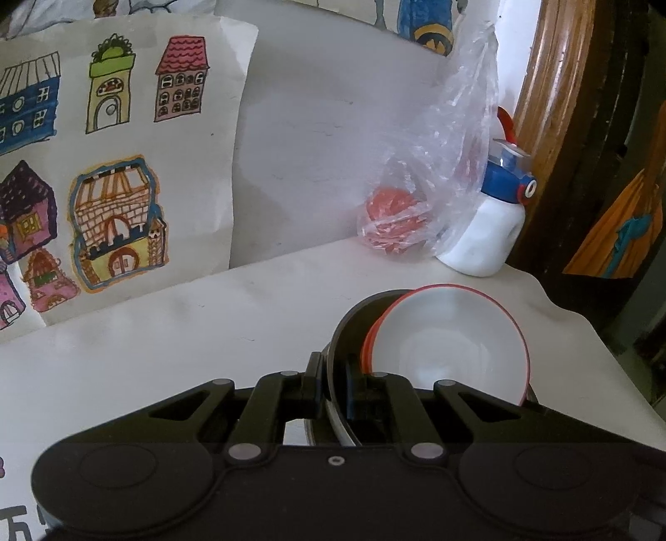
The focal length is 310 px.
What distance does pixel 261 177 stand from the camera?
10.04 inches

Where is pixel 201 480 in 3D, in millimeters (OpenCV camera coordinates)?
(-26, 37, 47)

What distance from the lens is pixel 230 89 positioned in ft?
0.608

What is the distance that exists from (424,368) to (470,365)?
27 millimetres

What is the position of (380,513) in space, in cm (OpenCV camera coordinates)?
(0.8, 3.9, 4.2)

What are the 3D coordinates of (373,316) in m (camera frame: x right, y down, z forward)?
(0.020, 0.016, 0.168)

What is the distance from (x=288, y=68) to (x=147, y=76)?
110 millimetres

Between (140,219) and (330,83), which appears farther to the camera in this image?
(330,83)

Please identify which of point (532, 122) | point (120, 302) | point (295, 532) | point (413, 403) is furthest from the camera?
point (532, 122)

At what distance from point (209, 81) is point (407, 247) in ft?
0.820

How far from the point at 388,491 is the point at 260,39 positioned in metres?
0.260

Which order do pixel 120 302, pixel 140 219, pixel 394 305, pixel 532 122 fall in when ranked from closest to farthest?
1. pixel 394 305
2. pixel 140 219
3. pixel 120 302
4. pixel 532 122

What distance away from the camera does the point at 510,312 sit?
0.306 metres

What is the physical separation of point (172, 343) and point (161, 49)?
21.0 centimetres

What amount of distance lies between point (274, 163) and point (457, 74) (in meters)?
0.185

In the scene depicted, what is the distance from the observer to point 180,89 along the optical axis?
0.537 feet

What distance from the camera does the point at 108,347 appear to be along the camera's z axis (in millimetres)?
187

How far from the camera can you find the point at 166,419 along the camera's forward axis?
2.82 inches

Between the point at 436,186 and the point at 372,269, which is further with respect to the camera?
the point at 372,269

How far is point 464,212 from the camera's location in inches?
11.47

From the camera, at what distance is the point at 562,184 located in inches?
15.49

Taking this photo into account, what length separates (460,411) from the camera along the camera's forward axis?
0.245 ft

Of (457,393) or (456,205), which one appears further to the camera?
(456,205)
